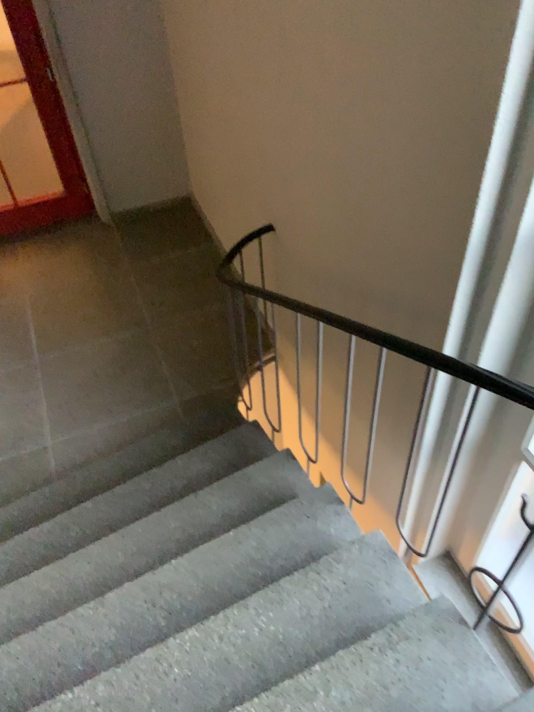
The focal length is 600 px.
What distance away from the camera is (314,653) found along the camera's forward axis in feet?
5.79

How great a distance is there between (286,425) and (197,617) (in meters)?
0.91

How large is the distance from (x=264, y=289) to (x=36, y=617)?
175 cm

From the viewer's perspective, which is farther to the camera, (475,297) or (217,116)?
(217,116)

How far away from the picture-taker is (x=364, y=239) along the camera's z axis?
2.05 m

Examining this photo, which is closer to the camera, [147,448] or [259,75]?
[259,75]

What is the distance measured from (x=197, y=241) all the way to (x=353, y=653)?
3420 millimetres

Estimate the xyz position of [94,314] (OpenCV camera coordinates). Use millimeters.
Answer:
(-1155, -231, 4016)

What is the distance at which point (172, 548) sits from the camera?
2.32 metres

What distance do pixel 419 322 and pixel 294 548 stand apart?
0.93 metres

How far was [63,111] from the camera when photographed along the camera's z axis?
13.8 feet

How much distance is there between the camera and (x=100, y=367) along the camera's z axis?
3670 millimetres

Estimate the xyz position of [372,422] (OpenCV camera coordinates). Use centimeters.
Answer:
(44, 30, 243)

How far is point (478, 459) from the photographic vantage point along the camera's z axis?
2.14 meters

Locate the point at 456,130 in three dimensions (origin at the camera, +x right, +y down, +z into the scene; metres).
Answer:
(0.45, -0.51, 1.39)

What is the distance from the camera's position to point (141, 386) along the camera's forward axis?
139 inches

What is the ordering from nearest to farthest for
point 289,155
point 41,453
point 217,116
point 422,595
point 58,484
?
point 422,595 < point 289,155 < point 58,484 < point 41,453 < point 217,116

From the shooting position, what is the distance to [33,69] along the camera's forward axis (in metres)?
3.99

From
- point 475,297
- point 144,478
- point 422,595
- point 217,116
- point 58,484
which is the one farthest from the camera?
point 217,116

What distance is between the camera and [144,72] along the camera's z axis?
4117 millimetres

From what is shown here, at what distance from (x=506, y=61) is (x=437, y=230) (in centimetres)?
49

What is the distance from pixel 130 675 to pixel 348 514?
90 cm

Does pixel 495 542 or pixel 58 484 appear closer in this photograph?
pixel 495 542
